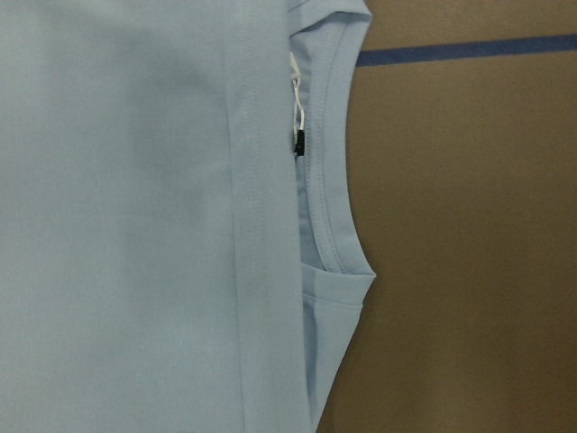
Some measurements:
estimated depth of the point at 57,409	25.6 cm
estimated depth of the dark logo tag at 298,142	25.5 cm
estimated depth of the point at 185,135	26.8 cm
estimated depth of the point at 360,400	23.4 cm
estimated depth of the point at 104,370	25.5 cm
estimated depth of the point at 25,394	26.2 cm
